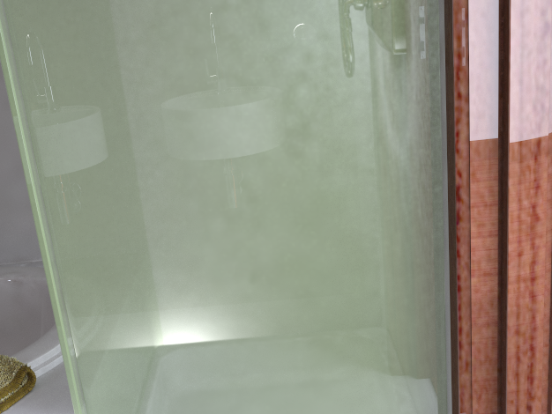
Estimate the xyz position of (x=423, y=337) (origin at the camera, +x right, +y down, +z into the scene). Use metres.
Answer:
(0.28, 0.25, 1.53)

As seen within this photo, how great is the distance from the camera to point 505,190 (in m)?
1.32

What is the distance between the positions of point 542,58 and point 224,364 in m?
0.80

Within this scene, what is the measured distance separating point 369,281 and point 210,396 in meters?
0.40

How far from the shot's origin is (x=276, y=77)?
137 cm

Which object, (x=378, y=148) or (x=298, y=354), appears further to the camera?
(x=298, y=354)

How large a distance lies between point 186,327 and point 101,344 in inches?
6.9

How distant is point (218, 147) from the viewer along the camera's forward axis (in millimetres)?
1408

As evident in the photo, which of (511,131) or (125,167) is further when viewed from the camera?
(125,167)

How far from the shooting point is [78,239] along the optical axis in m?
1.45

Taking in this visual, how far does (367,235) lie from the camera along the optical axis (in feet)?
4.80

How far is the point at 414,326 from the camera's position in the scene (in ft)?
4.99

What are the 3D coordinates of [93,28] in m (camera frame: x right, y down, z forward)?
(-0.31, -0.31, 1.34)

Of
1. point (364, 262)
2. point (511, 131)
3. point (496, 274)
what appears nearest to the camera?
point (511, 131)

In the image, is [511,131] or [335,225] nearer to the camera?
[511,131]

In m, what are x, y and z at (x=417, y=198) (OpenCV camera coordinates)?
(0.26, -0.01, 1.44)

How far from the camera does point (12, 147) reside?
240 cm

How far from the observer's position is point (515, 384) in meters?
1.41

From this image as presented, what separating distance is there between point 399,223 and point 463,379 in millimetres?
309

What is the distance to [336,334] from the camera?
1.52 meters

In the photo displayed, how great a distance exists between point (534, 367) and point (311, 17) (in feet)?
2.38

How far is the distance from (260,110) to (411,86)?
262 mm

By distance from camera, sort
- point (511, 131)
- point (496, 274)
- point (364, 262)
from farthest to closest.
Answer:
point (364, 262) > point (496, 274) > point (511, 131)
